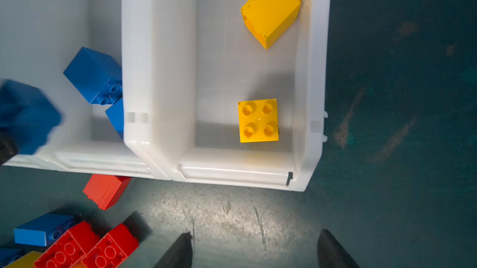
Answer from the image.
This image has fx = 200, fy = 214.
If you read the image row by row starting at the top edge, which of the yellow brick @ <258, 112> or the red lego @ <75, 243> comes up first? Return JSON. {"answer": "the yellow brick"}
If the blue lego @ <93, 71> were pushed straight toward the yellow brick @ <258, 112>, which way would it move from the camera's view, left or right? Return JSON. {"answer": "right"}
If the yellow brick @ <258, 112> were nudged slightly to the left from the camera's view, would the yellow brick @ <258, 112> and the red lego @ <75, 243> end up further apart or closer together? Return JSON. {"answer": "closer together"}
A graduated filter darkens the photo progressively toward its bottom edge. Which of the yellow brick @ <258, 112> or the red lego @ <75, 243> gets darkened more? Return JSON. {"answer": "the red lego"}
